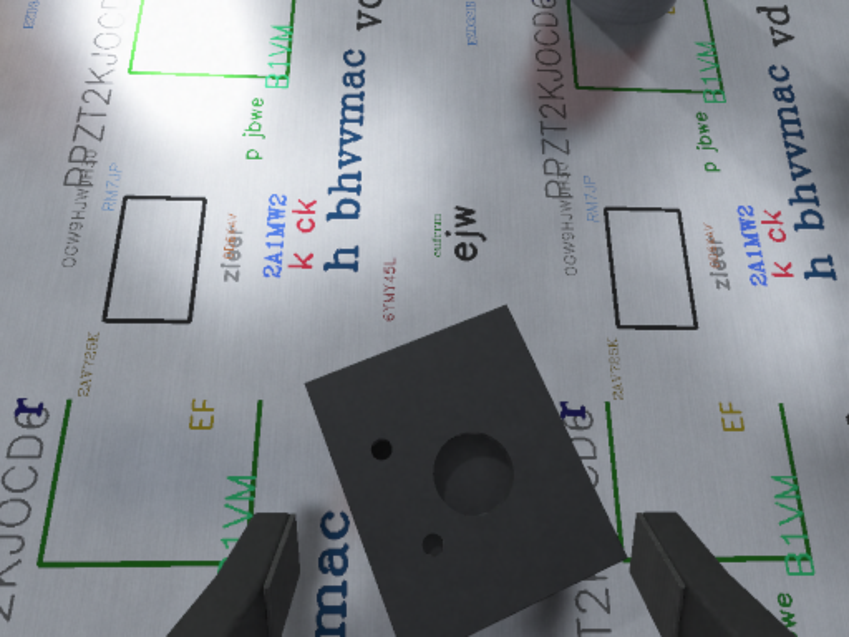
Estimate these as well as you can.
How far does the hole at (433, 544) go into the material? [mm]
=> 3
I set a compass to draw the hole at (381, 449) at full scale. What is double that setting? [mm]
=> 6
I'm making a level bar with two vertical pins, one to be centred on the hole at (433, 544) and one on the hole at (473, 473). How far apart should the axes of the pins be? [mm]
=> 23
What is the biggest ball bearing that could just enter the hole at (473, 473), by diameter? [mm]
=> 24
